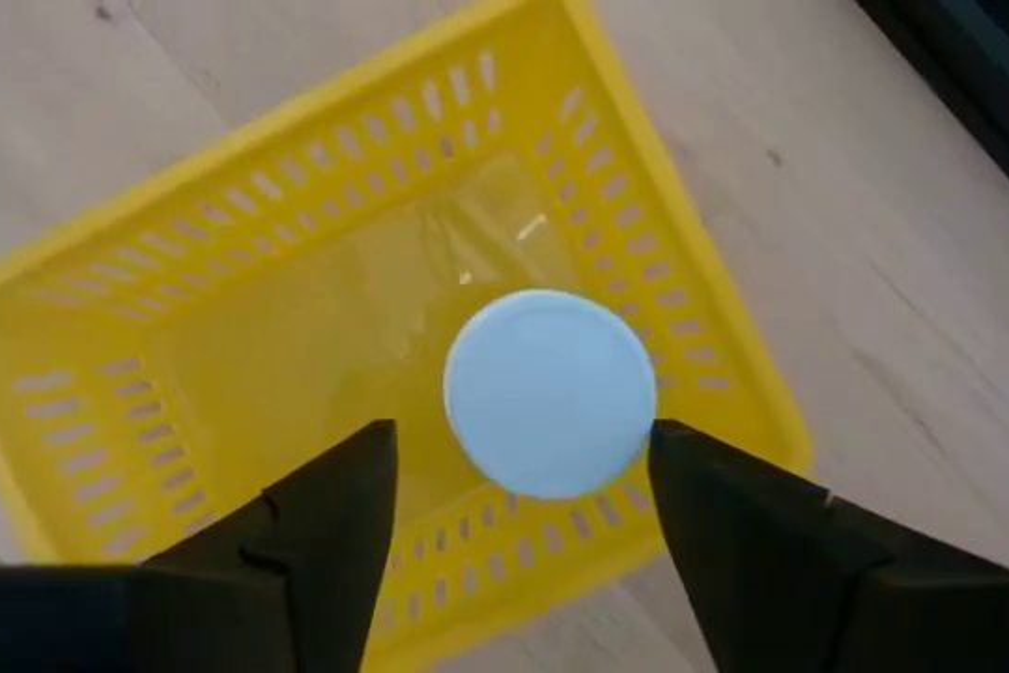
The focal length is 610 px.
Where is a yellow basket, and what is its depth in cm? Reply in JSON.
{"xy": [88, 395], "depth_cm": 15.1}
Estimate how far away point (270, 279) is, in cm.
17.4
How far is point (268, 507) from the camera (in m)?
0.070
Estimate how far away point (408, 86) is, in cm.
12.0
